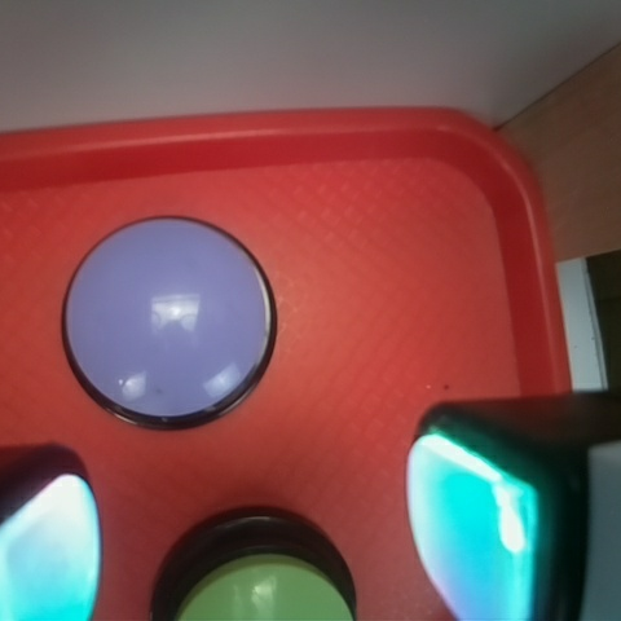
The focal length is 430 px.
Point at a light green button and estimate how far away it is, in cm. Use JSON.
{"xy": [260, 588], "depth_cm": 15.0}
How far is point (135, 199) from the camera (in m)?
0.185
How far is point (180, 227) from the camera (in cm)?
15.5
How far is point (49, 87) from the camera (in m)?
0.145
